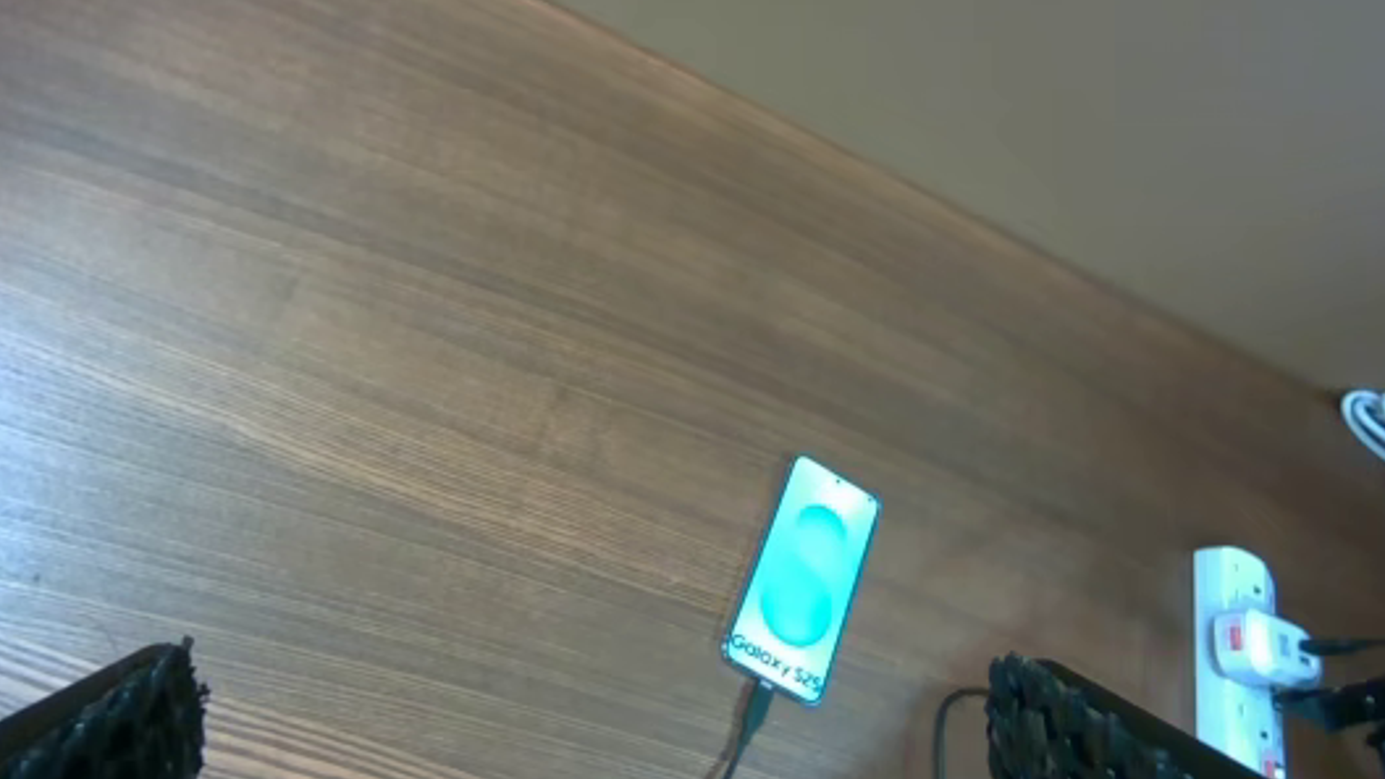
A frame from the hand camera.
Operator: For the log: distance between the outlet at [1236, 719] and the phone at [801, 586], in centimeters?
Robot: 35.1 centimetres
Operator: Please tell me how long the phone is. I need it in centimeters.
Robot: 14.3 centimetres
